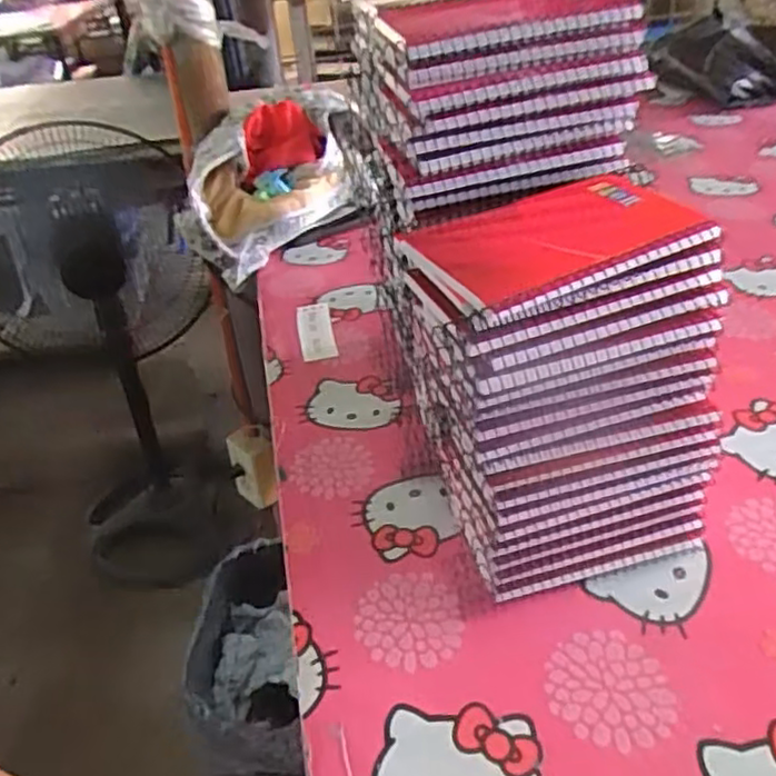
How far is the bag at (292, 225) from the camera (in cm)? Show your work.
Endpoints: (175, 228), (347, 105)
Actual size ≈ 25.9 cm
Size in pixels = sqrt((347 - 175)^2 + (228 - 105)^2) = 211 px
Focal length ≈ 740 px
Distance from the camera = focal length * actual size / size in pixels = 740 * 25.9 / 211 = 90.8 cm
